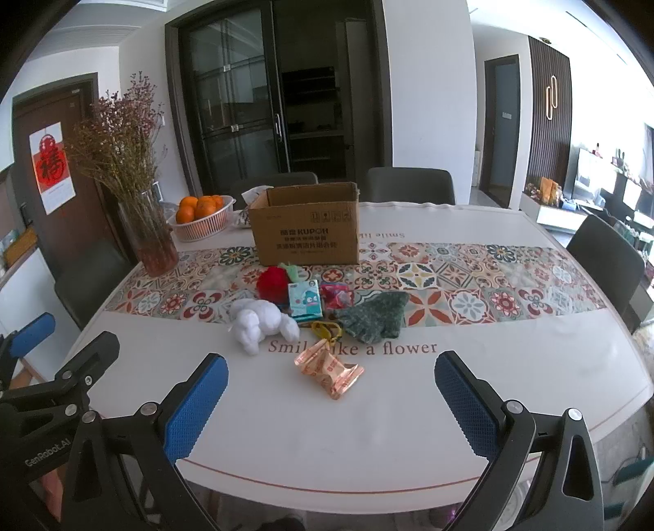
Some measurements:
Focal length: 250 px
A person facing the same way as the camera: which side of the white plush toy located at (258, 322) is the green knit glove located at (374, 317) on for them, left or right?
right

Which direction, right or left, would the green knit glove located at (374, 317) need to go to end up on the other side of the white plush toy located at (258, 322) as seen by the camera?
left

